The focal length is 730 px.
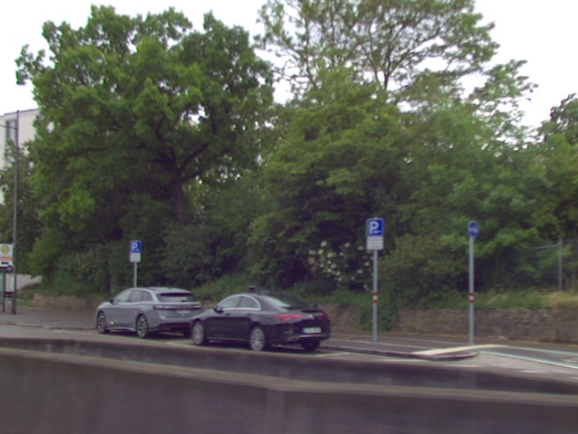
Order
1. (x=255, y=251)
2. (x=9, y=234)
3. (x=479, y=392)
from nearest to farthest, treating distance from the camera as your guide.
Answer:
(x=479, y=392) → (x=255, y=251) → (x=9, y=234)

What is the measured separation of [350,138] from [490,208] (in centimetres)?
553

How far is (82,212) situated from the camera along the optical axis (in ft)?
116

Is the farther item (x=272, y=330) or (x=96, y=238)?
(x=96, y=238)

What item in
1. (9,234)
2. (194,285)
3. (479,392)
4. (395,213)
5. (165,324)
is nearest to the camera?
(479,392)

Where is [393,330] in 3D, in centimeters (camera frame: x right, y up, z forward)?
(330, -348, 2263)

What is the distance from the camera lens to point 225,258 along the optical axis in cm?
3467

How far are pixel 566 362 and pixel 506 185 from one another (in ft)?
27.1

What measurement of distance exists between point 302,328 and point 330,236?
10674mm

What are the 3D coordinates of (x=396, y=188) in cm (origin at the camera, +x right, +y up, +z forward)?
(403, 100, 2741)

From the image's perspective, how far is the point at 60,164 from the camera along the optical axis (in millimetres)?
38401

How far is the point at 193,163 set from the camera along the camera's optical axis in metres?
40.0

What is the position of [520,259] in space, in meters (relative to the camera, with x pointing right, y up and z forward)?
(6.74, -1.21, 21.04)

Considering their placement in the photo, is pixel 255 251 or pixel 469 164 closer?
pixel 469 164

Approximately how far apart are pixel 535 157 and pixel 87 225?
2899cm

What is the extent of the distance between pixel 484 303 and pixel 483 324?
2.19 feet

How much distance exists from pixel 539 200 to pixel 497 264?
7.20ft

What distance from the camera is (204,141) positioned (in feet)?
125

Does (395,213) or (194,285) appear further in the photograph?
(194,285)

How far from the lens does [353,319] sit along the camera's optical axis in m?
24.2

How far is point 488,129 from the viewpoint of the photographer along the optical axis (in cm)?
2515

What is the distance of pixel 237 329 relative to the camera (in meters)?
18.0

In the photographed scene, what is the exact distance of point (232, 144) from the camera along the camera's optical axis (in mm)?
40346
